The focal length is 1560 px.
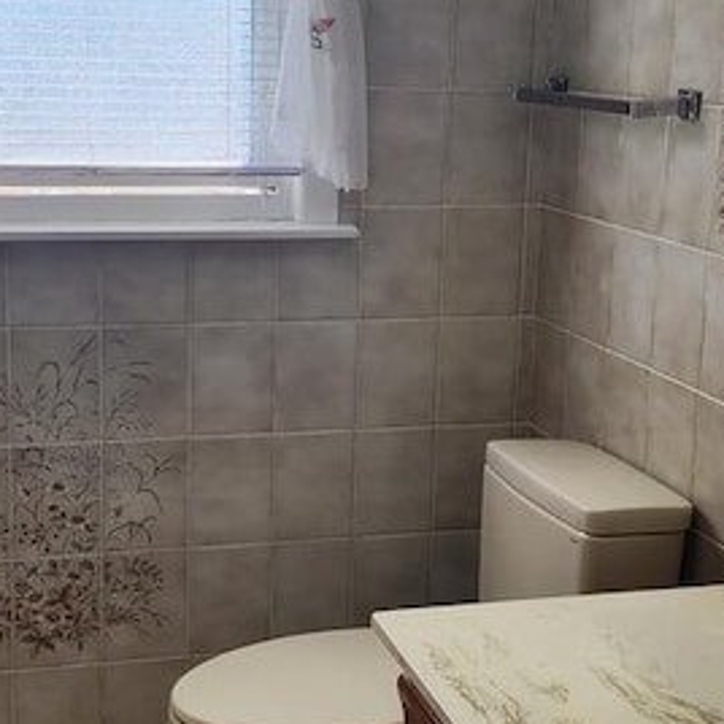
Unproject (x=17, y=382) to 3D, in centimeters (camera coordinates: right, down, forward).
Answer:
(-61, 4, 273)

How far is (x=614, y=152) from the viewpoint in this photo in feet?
8.60

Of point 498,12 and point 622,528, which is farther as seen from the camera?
point 498,12

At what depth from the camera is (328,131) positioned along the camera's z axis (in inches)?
107

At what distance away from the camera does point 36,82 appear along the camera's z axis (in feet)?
8.68

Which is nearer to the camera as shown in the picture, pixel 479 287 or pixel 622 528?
pixel 622 528

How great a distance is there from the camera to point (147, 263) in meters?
2.74

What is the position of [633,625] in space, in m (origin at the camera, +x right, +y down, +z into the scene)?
(0.34, 0.33, 1.95)

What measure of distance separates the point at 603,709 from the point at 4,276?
1417 millimetres

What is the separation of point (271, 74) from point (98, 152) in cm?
34

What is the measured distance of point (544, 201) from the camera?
2910 millimetres

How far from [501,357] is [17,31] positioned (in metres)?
1.07

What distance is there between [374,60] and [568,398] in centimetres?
70

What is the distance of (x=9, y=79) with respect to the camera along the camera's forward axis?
104 inches

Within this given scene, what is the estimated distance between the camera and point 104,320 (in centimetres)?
275

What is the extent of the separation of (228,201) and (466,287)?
18.8 inches

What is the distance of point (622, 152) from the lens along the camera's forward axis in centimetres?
259

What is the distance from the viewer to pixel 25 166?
2.66 m

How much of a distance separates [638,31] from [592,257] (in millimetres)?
405

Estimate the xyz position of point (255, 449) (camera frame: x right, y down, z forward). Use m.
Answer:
(-0.20, 0.16, 2.87)

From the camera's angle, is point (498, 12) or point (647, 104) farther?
point (498, 12)
